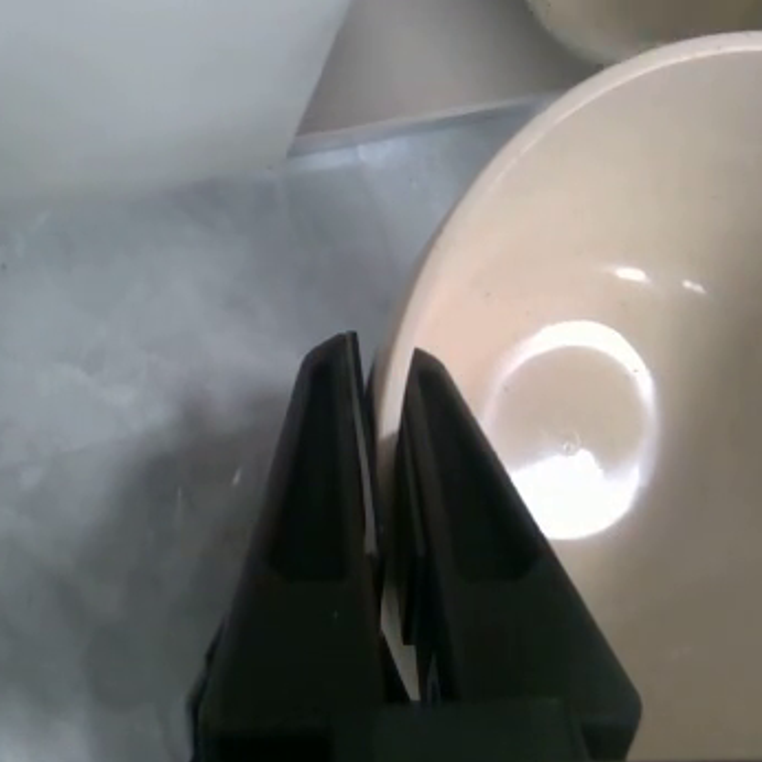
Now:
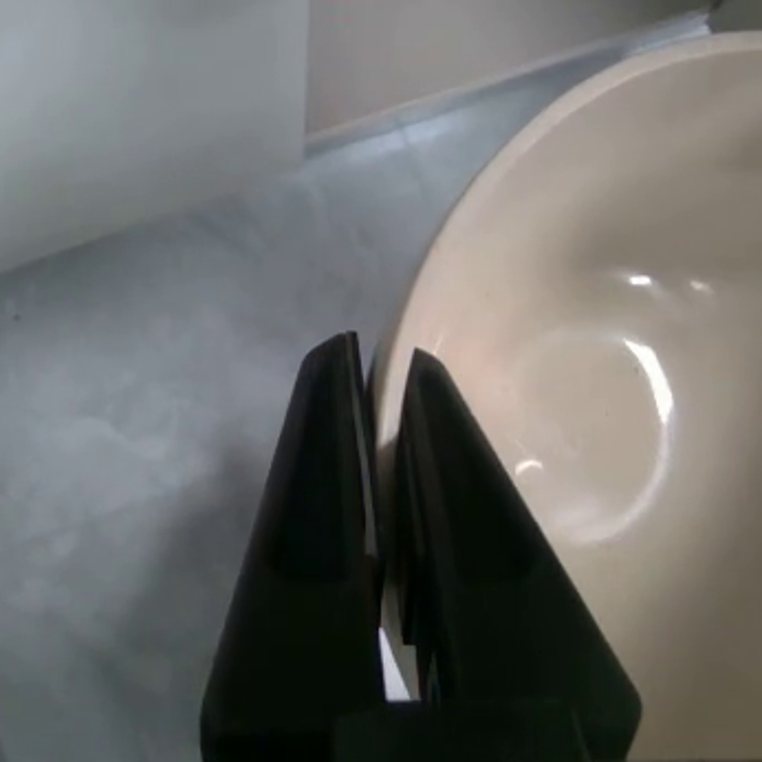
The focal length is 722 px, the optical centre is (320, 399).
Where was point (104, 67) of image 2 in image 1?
[178, 50]
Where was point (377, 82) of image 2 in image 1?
[349, 102]
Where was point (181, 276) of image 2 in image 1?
[158, 246]
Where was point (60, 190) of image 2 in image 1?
[95, 148]
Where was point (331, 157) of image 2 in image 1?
[295, 161]
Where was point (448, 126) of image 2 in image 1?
[392, 149]
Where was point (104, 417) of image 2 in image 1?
[78, 364]
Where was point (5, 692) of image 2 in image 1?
out of view
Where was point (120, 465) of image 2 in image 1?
[89, 409]
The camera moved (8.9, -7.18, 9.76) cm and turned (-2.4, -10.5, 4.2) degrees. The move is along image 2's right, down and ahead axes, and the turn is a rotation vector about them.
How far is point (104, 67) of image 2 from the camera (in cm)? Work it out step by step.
In image 1: (178, 50)
Lens distortion: small
Without the rotation = (178, 50) rotated by (2.4, 10.5, -4.2) degrees = (284, 27)
Shift in x = 284 - 104 = 180 px
Pixels from centre = 284 - 320 = -36 px
Depth = (focal length × move right - pixels from centre × move ahead) / shift = (722 × 8.9 - (-36) × 9.76) / 180 = (6425.8 - (-351.36)) / 180 = 6777.16 / 180 = 37.7 cm
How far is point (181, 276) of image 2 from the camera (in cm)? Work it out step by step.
In image 1: (158, 246)
Lens distortion: small
Without the rotation = (158, 246) rotated by (2.4, 10.5, -4.2) degrees = (280, 226)
Shift in x = 280 - 181 = 99 px
Pixels from centre = 280 - 320 = -40 px
Depth = (focal length × move right - pixels from centre × move ahead) / shift = (722 × 8.9 - (-40) × 9.76) / 99 = (6425.8 - (-390.4)) / 99 = 6816.2 / 99 = 68.9 cm
